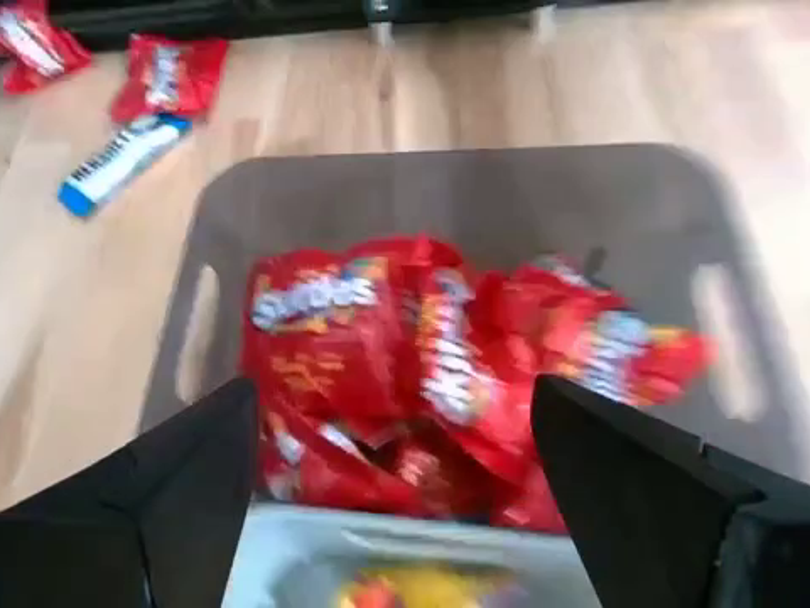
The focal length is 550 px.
Measure how far the red candy packet at <174, 68> is from the gripper's fingertips. In cm, please. Just the number. 35.7
